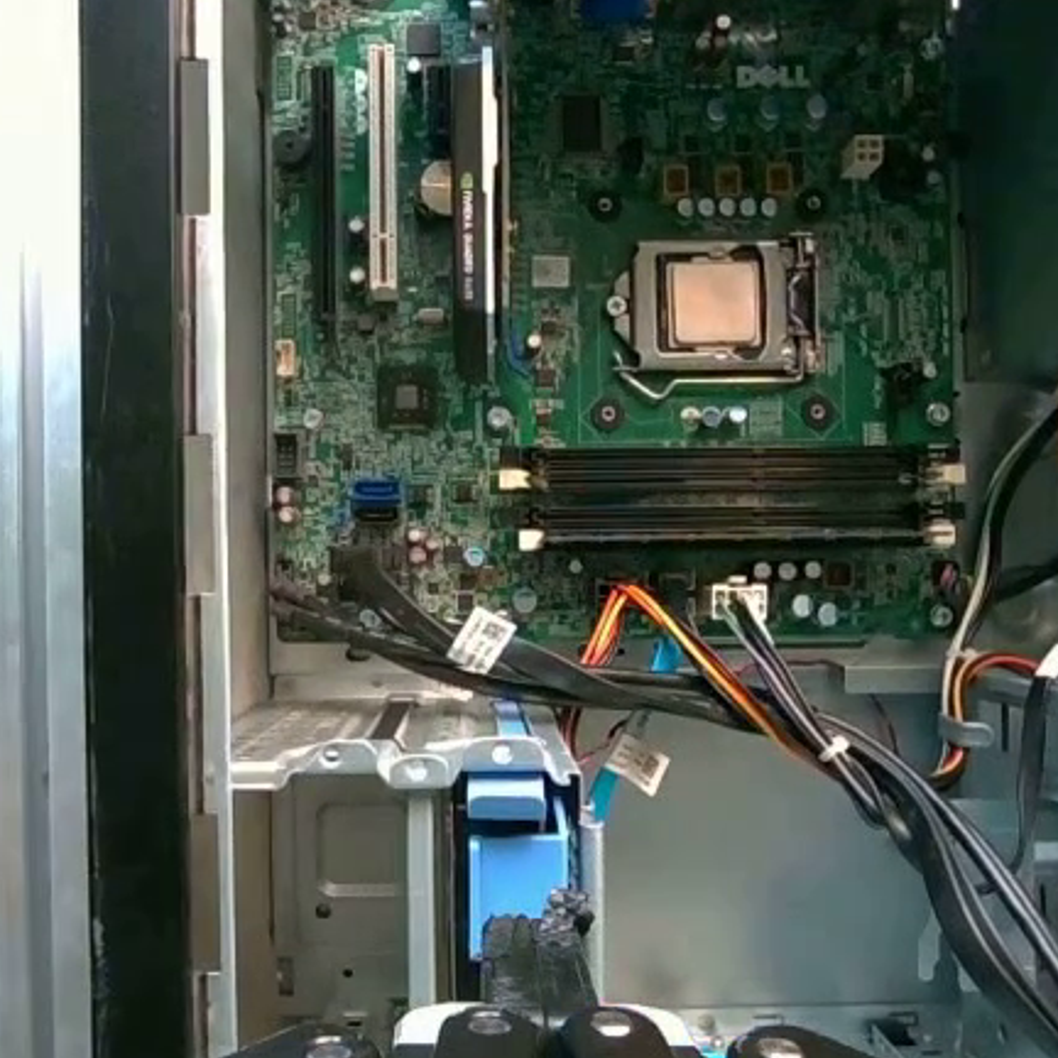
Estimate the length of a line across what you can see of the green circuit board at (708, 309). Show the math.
Actual span ≈ 24.3 cm
Edge pixels: (273, 309), (951, 309)
Apparent span = 951 - 273 = 678 px
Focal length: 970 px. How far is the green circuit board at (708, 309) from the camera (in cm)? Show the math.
Depth = focal length · actual span / apparent span = 970 · 24.3 / 678 = 34.8 cm
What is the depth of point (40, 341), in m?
0.359
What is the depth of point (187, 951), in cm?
18.8
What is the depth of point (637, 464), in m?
0.337
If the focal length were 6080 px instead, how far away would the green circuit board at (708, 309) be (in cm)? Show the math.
Depth = focal length · actual span / apparent span = 6080 · 24.3 / 678 = 217.9 cm
